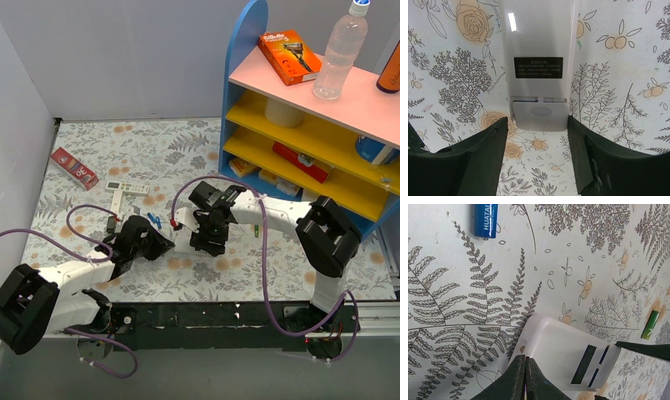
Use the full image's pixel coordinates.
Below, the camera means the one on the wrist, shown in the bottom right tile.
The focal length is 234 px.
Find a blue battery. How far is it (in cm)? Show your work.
Position in the image: (486, 213)
Edges: (474, 213), (497, 214)
Apparent size = √((497 - 474)² + (214 - 213)²) = 23 px
Actual size ≈ 1.0 cm
Distance = focal length × actual size / apparent size = 234 × 1.0 / 23 = 10.2 cm
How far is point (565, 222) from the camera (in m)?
0.153
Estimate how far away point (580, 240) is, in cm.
16.9
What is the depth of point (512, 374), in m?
0.107
